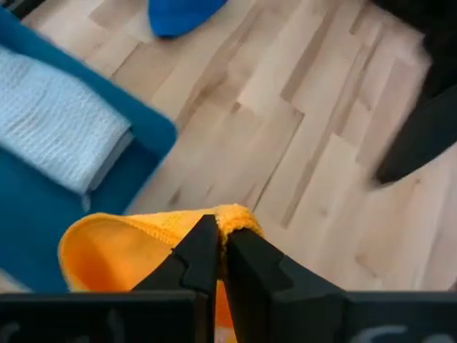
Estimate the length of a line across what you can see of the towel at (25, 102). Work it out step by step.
Physical span ~ 9.4 cm
Edge pixels: (1, 147), (46, 65)
Span in pixels = sqrt((46 - 1)**2 + (147 - 65)**2) = 94 px
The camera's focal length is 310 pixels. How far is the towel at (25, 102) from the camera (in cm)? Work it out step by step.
Depth = focal length * physical span / span in pixels = 310 * 9.4 / 94 = 31.0 cm
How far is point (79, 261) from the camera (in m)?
0.146
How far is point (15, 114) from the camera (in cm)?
29.4
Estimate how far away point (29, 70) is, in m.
0.311
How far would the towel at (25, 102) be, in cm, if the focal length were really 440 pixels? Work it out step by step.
Depth = focal length * physical span / span in pixels = 440 * 9.4 / 94 = 44.0 cm
